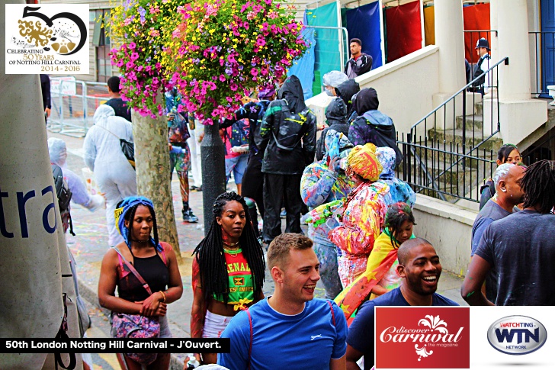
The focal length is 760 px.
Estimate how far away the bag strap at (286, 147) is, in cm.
926.6
